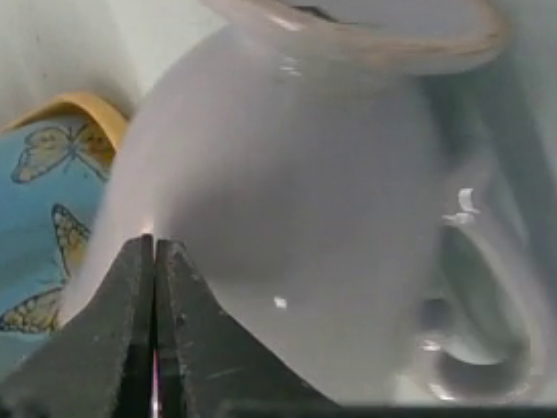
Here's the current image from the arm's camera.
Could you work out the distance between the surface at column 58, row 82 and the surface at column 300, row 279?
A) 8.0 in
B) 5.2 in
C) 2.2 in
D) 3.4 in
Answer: A
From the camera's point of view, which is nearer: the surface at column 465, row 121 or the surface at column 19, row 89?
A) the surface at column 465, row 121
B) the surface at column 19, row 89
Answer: A
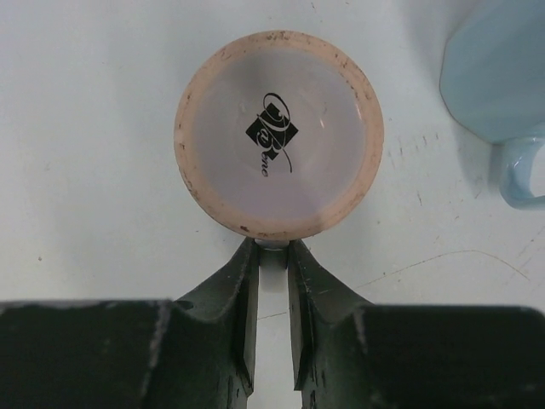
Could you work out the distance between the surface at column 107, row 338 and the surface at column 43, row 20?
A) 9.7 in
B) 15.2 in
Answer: A
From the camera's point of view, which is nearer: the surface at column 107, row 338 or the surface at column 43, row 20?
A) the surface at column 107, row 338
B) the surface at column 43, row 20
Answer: A
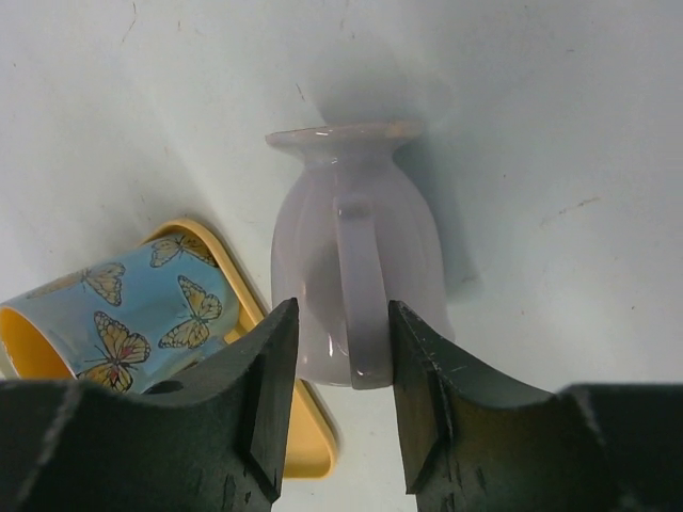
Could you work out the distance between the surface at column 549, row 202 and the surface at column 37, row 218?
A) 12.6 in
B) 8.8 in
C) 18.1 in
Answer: C
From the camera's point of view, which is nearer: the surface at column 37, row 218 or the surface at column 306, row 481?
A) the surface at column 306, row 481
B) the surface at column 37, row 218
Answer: A
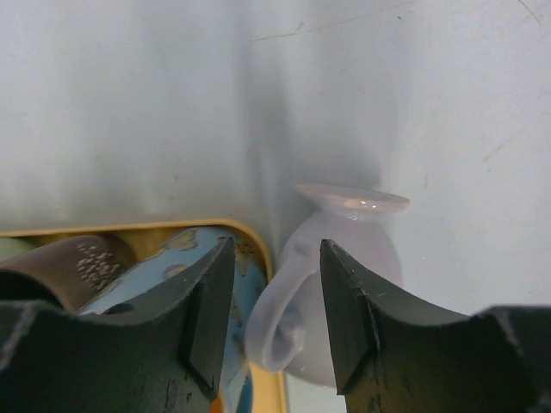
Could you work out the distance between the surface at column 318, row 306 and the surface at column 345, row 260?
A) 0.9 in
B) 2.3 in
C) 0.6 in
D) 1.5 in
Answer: B
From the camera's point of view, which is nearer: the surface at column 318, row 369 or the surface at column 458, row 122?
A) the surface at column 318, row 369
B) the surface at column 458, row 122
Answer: A
